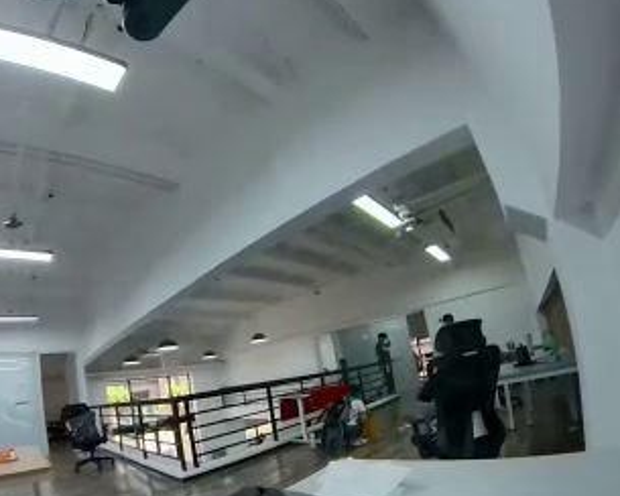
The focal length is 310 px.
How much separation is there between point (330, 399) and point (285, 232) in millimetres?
2742

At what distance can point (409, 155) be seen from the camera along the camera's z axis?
1.805m

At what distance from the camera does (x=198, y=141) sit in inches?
118.14

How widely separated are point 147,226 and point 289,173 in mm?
2527

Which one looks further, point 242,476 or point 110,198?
point 110,198

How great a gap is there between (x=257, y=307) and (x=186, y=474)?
327.9cm

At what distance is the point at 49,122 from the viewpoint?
2212mm

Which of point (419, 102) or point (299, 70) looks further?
point (299, 70)

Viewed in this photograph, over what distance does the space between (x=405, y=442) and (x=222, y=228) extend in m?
3.247

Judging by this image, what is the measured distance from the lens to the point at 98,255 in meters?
4.585

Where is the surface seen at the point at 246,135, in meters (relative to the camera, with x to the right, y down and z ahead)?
(-0.535, -1.018, 2.771)

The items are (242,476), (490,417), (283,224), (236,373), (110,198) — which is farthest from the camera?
(236,373)

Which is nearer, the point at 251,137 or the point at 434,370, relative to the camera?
the point at 434,370

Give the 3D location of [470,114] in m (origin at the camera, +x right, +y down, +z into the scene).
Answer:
(0.828, -0.723, 1.578)

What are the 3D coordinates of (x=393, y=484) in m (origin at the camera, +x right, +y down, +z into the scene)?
(0.194, 0.481, 0.514)

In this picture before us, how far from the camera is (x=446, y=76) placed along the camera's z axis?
1696 mm

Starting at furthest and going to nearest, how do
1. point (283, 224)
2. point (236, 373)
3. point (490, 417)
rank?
point (236, 373), point (283, 224), point (490, 417)

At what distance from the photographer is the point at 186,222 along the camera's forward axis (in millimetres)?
3248

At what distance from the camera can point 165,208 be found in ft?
11.817

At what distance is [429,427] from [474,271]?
4.166m

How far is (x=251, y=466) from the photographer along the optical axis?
9.735 feet

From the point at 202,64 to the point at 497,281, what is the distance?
5.186m

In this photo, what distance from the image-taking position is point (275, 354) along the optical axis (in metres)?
4.988
